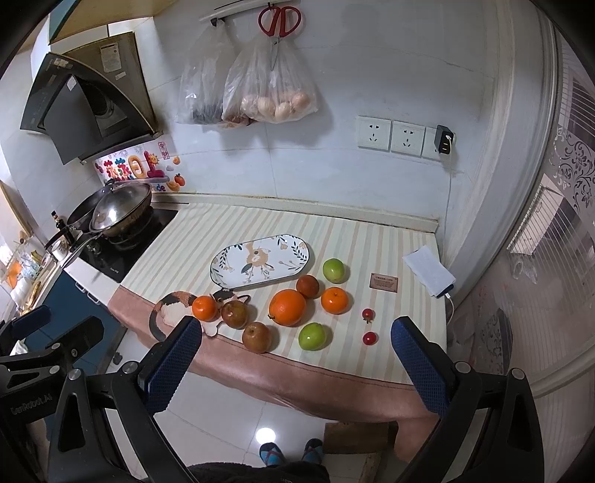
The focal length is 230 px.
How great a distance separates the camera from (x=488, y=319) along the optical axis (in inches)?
17.38

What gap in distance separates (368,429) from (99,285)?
1242 mm

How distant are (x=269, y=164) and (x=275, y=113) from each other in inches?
8.98

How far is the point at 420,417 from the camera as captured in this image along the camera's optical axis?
0.325m

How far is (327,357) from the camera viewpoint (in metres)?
0.451

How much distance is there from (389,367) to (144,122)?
1.007m

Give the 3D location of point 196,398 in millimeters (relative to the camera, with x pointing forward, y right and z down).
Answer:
(1033, -566, 831)

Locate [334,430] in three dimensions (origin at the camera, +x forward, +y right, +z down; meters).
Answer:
(0.748, 0.160, 0.753)

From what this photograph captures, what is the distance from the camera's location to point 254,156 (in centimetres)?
69.3

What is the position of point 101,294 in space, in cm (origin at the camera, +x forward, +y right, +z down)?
(61.3, -71.7, 15.6)

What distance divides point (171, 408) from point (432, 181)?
64.67 inches

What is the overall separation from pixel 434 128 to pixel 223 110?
21.03 inches

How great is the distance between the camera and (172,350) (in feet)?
0.275

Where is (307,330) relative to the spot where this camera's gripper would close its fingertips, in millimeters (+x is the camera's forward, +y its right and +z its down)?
(325, 23, 124)

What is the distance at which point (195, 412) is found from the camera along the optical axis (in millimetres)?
972

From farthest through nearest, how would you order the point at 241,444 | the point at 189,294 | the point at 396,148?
the point at 241,444 → the point at 189,294 → the point at 396,148

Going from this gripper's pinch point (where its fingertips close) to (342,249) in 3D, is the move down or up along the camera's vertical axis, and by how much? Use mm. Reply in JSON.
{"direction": "up", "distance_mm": 44}

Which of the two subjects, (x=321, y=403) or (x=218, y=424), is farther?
(x=218, y=424)

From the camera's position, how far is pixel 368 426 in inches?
29.06

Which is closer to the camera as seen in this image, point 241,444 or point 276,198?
point 276,198

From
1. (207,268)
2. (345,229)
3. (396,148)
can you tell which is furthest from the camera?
(345,229)

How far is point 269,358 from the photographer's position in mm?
460

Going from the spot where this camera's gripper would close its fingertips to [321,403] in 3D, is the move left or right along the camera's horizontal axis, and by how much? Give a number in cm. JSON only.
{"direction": "right", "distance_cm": 4.9}

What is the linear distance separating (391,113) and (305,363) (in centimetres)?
62.7

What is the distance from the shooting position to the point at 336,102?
1.617 ft

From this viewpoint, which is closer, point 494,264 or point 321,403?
point 321,403

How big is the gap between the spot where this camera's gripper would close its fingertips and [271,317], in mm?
362
